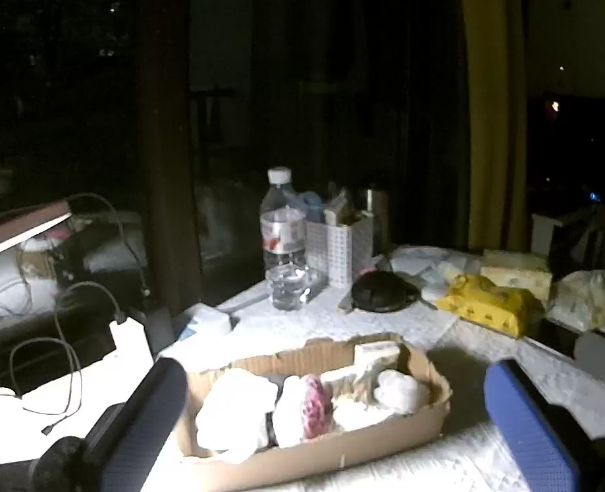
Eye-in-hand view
[request] Camera-to-point at (547, 275) range?
[A] 119 cm
[B] 55 cm
[reply] [B]
[request] Which has more distance from the camera: the point at (441, 472) or the point at (250, 99)?
[A] the point at (250, 99)
[B] the point at (441, 472)
[reply] [A]
[request] Is the point at (574, 448) nearer the camera than the point at (589, 51), or is it the reverse?
[A] the point at (574, 448)
[B] the point at (589, 51)
[reply] [A]
[request] depth check: the point at (479, 273) vs the point at (452, 371), which is farther
[A] the point at (479, 273)
[B] the point at (452, 371)
[reply] [A]
[request] How far does the point at (479, 273) sit from the point at (547, 275)?
[A] 12 cm
[B] 50 cm
[C] 25 cm
[reply] [A]
